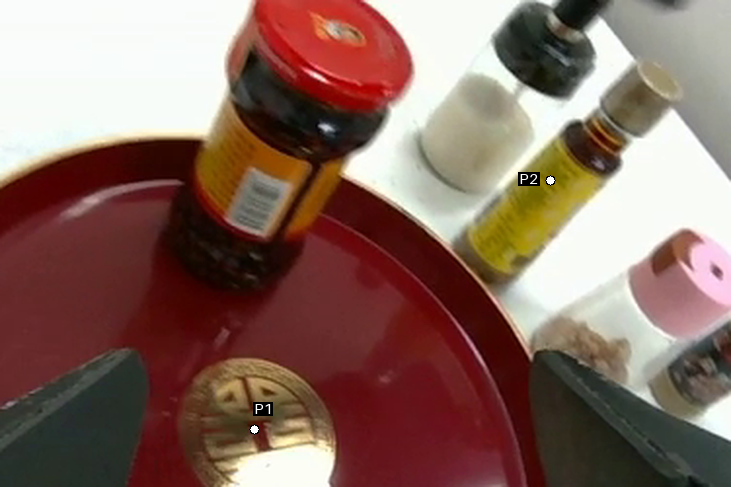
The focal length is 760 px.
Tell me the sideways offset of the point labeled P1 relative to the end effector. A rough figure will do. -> Left 4 centimeters
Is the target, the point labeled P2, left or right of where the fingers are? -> Right
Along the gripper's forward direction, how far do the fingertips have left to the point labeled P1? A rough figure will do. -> 8 centimeters
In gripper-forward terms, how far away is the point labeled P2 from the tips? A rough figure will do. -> 21 centimeters
